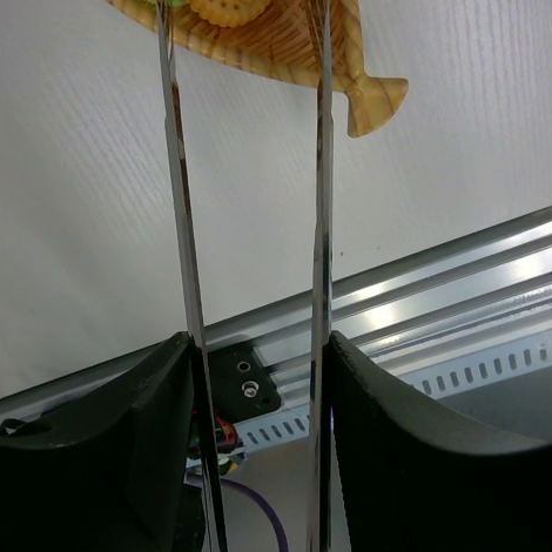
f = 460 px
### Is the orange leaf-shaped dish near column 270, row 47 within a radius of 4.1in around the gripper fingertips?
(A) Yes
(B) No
B

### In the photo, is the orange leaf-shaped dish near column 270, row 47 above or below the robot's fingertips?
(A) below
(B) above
B

